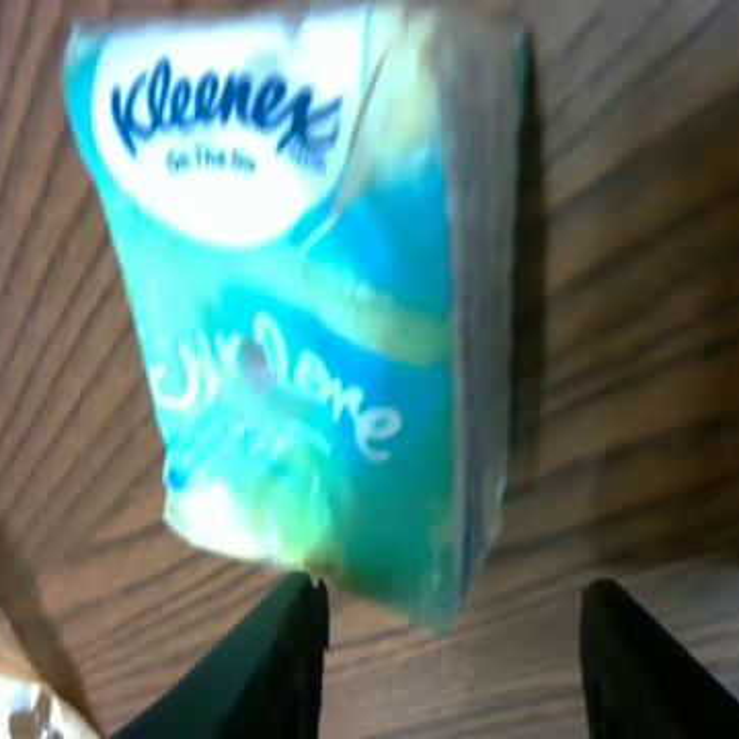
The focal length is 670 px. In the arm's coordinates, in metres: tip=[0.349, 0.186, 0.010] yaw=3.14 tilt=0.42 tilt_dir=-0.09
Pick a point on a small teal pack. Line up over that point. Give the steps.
Small teal pack: pixel (298, 136)
Going straight down, the gripper lands at: (515, 533)
Error right in the image ~ -0.014 m
Error up in the image ~ 0.065 m
Image right, in the arm's axes = (cos(yaw), sin(yaw)) = (cos(3.14), sin(3.14)) = (-1.000, 0.002)
Image up, in the arm's axes = (-sin(yaw), cos(yaw)) = (-0.002, -1.000)
Move = error right * image right + error up * image up = -0.014 * (-1.000, 0.002) + 0.065 * (-0.002, -1.000) = (0.014, -0.065) m
New position = tip + move = (0.349, 0.186) + (0.014, -0.065) = (0.363, 0.121) m
Distance to move = sqrt(0.014**2 + (-0.065)**2) = 0.066 m
Lined up to begin with (within 0.02 m)? 0.066 >= 0.02, so no
